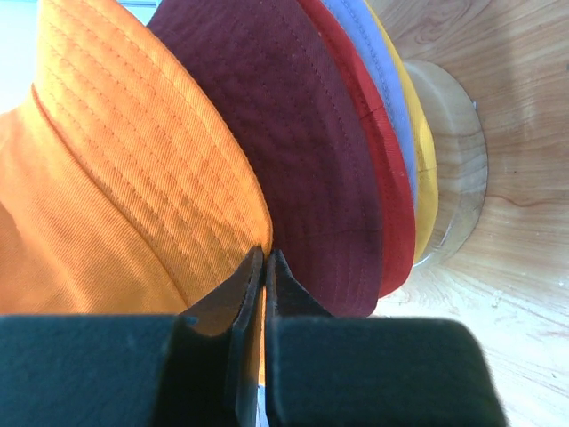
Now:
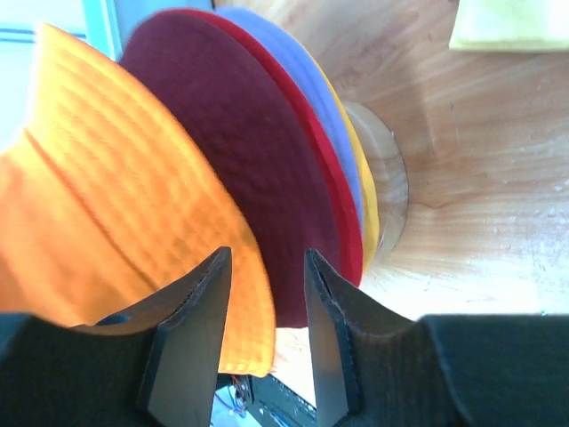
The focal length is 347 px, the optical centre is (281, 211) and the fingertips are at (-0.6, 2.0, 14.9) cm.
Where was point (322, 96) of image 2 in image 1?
[368, 34]
